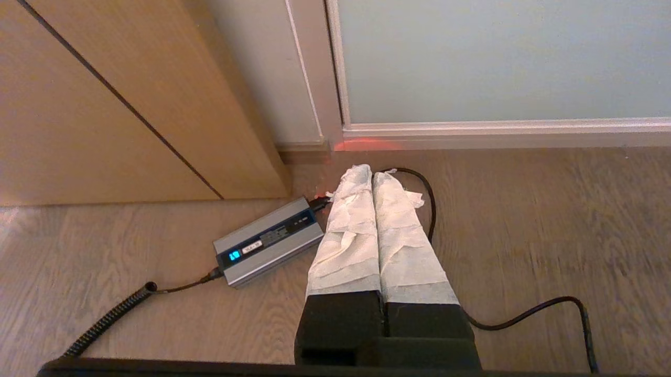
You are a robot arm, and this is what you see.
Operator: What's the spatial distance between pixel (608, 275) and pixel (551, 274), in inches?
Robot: About 4.3 inches.
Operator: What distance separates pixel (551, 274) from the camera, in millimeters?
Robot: About 687 millimeters.
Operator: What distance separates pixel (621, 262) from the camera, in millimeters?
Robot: About 683 millimeters.
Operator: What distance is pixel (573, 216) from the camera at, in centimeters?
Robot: About 73.0 centimeters.
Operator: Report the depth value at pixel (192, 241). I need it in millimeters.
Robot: About 793 millimeters.
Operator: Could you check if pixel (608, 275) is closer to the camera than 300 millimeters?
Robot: No.
